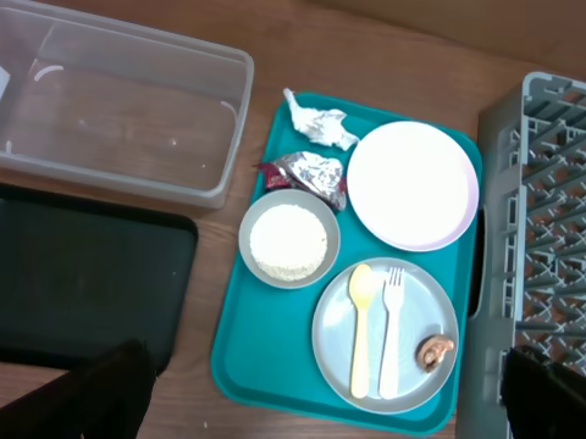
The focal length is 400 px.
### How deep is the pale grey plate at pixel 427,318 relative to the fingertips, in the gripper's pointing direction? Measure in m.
0.335 m or so.

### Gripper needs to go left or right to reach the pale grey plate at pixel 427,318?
right

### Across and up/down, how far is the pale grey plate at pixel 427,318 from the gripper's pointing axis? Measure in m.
It's 0.127 m to the right and 0.269 m down.

